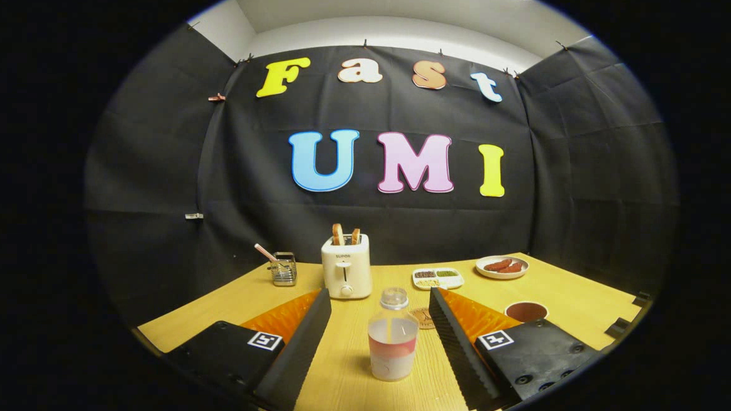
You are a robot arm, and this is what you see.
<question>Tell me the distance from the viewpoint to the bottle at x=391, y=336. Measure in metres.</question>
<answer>0.181 metres.</answer>
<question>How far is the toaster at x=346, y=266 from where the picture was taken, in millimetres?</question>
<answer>475 millimetres.</answer>
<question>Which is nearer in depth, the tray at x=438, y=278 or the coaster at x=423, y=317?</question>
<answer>The coaster.</answer>
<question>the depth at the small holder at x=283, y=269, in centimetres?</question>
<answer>56.7 centimetres.</answer>
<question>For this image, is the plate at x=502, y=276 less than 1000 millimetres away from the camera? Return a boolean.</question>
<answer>True</answer>
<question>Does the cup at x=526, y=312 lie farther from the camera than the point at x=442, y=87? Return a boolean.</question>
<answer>False</answer>
